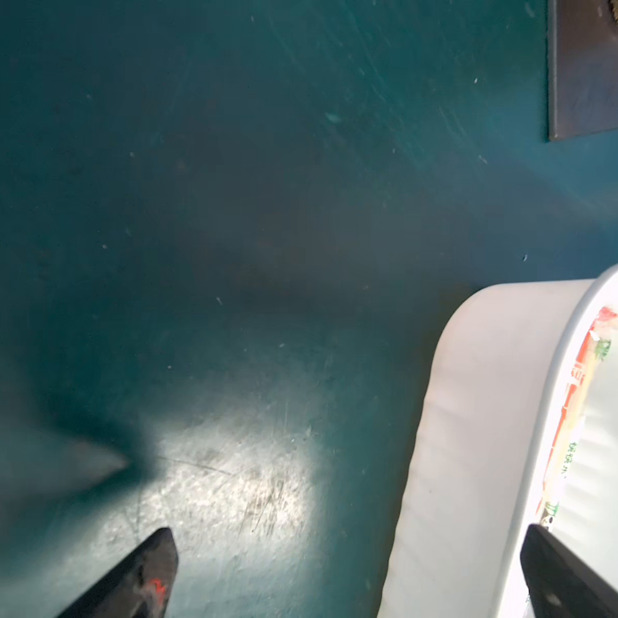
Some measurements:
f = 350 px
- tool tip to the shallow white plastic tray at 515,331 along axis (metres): 0.044
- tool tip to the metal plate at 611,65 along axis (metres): 0.170
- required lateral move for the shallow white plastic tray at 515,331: right
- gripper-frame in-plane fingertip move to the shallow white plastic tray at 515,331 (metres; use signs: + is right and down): [0.057, -0.031]
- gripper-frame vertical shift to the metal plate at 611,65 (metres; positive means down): -0.121
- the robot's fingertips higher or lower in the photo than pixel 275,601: higher
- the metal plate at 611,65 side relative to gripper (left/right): right
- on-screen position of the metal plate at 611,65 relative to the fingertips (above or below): above
